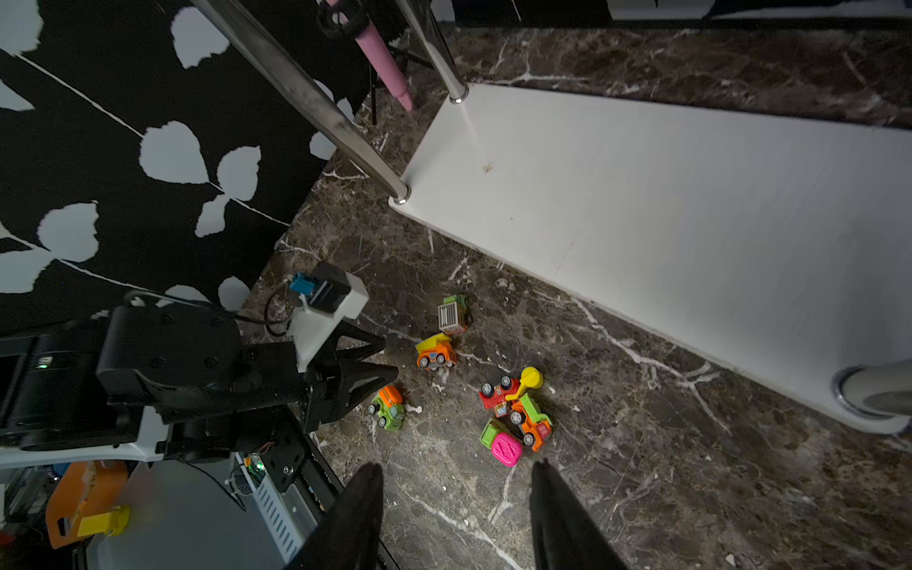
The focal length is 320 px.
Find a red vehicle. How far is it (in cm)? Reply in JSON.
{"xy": [492, 394], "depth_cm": 35.3}
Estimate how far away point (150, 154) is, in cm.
52.5
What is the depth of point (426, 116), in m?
0.582
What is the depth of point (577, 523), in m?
0.067
